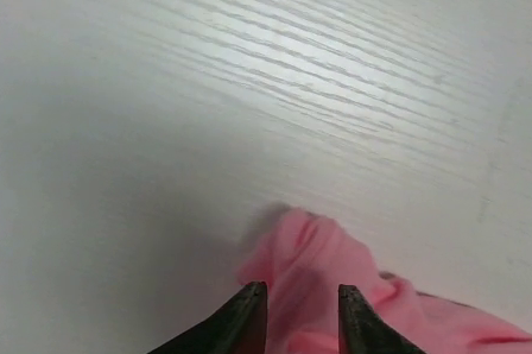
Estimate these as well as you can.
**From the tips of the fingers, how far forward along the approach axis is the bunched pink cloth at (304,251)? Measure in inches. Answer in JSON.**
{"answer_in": 1.5}

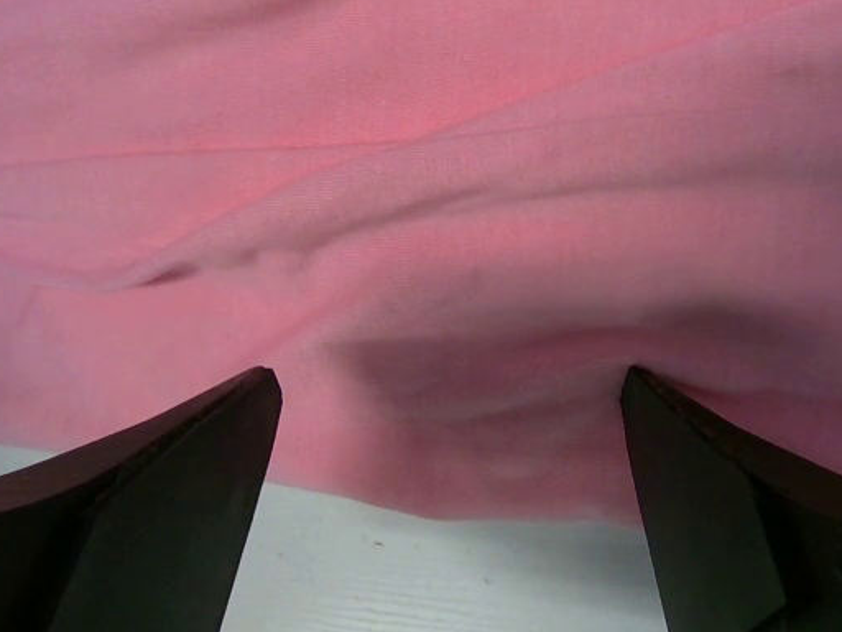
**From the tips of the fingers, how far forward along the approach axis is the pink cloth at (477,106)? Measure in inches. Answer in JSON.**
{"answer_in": 1.6}

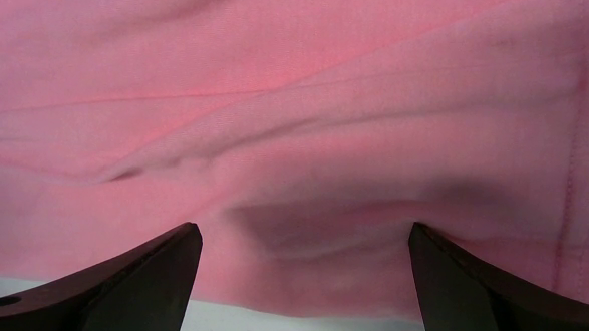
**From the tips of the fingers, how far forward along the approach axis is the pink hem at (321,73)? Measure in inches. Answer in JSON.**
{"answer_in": 1.6}

